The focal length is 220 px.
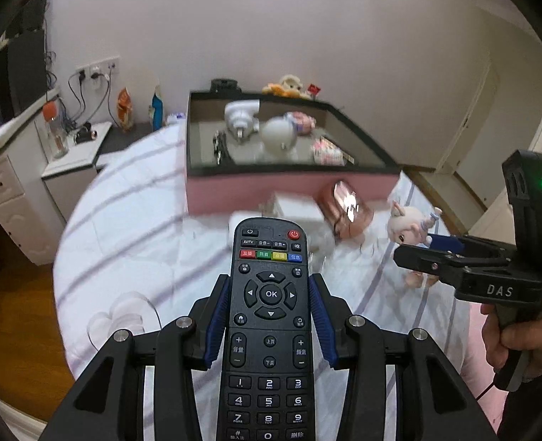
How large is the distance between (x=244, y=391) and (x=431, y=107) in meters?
2.473

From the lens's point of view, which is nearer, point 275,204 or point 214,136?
point 275,204

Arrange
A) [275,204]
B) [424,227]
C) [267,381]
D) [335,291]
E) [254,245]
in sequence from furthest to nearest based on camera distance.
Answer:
[275,204] > [335,291] > [424,227] > [254,245] > [267,381]

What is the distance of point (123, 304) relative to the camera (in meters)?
0.133

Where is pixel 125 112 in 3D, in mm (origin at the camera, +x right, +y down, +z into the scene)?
(-673, -502, 759)

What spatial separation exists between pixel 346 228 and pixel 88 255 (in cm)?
25.4

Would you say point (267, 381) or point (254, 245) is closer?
point (267, 381)

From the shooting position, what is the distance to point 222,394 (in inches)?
2.70

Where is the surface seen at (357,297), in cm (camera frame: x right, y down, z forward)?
(8.2, 7.2, 18.5)

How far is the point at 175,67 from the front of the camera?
79.0cm

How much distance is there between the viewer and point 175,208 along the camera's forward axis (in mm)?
211

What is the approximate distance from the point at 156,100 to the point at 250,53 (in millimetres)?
523

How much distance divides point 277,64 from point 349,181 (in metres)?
1.066

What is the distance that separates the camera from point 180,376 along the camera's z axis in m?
0.048

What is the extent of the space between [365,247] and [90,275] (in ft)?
0.914

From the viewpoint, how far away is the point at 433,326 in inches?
6.67

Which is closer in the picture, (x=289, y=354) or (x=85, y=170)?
(x=289, y=354)

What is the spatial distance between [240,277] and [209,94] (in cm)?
33.8

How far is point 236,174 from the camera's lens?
0.633 ft

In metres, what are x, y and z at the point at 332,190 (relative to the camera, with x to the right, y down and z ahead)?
(0.068, -0.034, 0.235)

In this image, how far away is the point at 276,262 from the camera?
0.118 metres

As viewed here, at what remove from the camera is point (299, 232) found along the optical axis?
0.442 feet

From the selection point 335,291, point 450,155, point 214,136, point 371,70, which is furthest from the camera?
point 450,155
